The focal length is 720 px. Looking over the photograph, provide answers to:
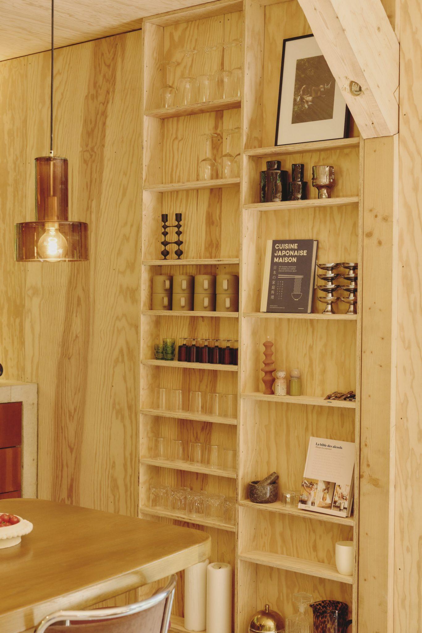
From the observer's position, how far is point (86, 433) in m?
4.19

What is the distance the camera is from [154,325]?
3912 millimetres

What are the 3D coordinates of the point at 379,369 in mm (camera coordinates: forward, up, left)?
(3018, -225, -711)

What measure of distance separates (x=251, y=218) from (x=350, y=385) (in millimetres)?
938

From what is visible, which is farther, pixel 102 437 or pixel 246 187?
pixel 102 437

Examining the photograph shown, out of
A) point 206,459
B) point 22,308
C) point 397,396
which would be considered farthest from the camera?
point 22,308

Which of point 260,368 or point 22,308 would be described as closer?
point 260,368

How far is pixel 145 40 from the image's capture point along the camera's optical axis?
12.5 ft

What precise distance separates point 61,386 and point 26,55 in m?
2.10

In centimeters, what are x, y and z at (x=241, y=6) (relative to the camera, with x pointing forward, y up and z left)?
(357, 155, -15)

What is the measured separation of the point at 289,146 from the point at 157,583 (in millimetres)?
2414

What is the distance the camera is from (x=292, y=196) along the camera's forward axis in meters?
3.38

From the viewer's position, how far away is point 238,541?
344cm

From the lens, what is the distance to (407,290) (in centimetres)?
307

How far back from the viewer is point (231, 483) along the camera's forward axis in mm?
3705

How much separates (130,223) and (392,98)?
64.8 inches

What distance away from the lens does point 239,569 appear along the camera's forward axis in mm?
3445

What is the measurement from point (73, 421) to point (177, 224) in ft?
4.40

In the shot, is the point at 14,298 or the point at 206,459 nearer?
the point at 206,459

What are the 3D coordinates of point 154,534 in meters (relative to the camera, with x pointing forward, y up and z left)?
(2.38, -0.73, 0.19)

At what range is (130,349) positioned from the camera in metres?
4.02

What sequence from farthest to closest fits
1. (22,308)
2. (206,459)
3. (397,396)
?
(22,308) > (206,459) > (397,396)

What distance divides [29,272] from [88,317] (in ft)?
1.90
